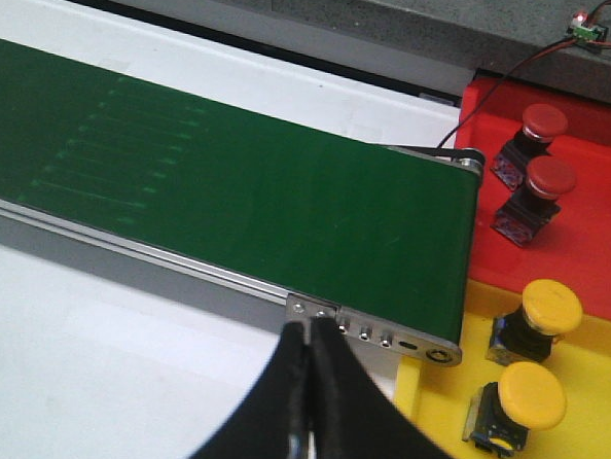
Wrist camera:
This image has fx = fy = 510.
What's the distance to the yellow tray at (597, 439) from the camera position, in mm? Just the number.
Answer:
357
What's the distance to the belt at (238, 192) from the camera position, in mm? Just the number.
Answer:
367
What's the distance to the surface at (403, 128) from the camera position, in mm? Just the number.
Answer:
526
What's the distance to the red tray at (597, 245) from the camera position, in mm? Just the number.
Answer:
458
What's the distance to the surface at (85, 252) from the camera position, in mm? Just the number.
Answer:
408
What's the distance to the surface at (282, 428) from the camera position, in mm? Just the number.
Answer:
73
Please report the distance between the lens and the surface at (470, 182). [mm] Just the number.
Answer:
395
